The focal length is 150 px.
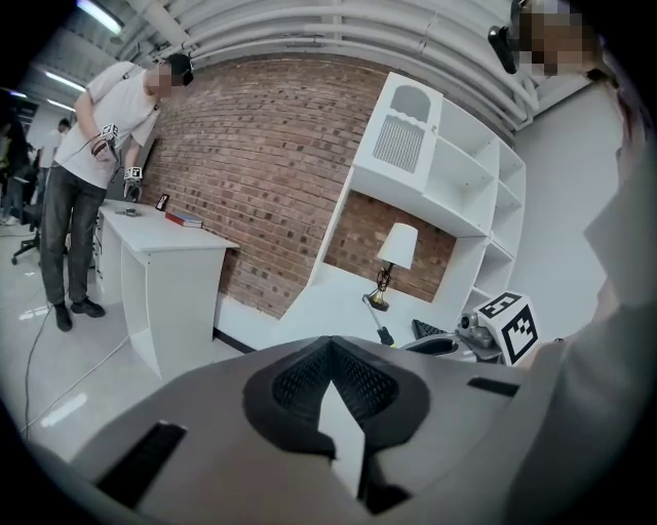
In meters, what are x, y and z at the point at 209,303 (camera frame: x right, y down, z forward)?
(-0.724, 0.250, 0.795)

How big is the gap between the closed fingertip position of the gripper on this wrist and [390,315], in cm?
59.6

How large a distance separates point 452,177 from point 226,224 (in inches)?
56.44

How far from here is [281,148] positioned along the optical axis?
2.721ft

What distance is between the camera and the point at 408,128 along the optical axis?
493 mm

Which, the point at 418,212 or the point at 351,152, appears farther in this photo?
the point at 351,152

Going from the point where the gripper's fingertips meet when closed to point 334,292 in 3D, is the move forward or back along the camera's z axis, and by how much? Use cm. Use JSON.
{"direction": "forward", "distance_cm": 55.0}

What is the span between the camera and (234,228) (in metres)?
0.906

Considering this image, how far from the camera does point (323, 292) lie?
0.612m

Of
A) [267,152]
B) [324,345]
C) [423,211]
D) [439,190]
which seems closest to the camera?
[324,345]

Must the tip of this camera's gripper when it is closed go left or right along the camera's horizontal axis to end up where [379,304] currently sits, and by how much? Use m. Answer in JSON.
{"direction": "right", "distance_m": 0.212}

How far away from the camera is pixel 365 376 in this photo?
7.0 cm

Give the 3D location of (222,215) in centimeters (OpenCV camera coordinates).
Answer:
(-71.4, -31.1, 90.0)

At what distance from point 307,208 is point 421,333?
819mm

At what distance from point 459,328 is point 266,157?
1174 millimetres

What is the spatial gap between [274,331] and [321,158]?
36.94 inches

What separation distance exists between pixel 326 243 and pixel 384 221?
1.401 feet

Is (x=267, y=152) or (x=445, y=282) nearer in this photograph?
(x=445, y=282)

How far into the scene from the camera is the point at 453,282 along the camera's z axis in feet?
2.286

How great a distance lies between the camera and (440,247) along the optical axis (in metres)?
0.849

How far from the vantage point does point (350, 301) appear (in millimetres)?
614

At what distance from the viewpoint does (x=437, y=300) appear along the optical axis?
0.767 meters

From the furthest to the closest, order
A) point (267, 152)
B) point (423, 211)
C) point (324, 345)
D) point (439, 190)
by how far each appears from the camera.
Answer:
1. point (267, 152)
2. point (439, 190)
3. point (423, 211)
4. point (324, 345)

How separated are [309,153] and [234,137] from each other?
0.600 m

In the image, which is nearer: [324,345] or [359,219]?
[324,345]

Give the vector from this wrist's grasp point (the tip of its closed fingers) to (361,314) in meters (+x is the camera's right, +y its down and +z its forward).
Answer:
(0.109, 0.133, 0.419)

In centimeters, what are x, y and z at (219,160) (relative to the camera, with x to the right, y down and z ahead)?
(-78.4, -72.9, 85.6)
